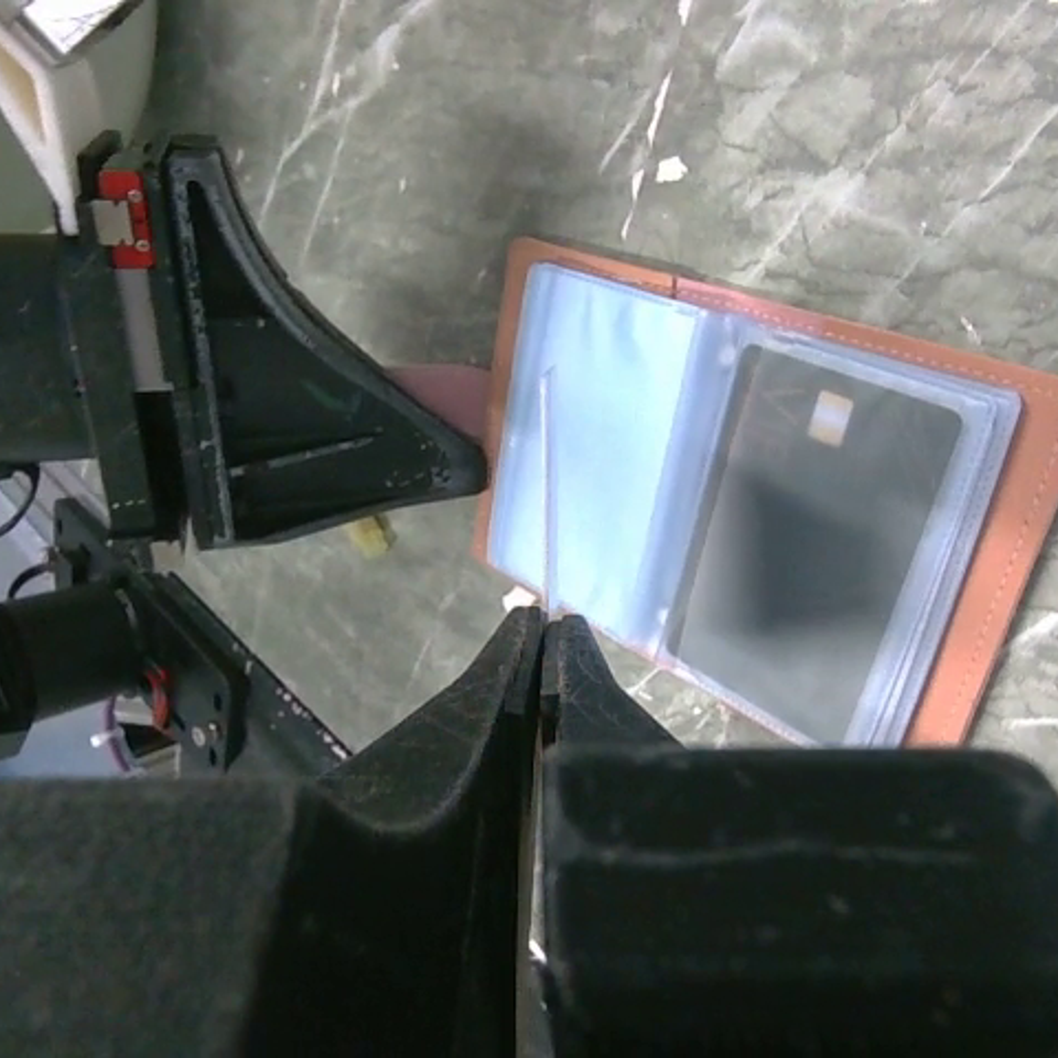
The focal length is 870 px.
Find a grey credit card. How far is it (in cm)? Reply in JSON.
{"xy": [834, 461], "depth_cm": 20.5}
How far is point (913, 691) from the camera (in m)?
0.202
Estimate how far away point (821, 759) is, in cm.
3.4
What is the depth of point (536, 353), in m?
0.250
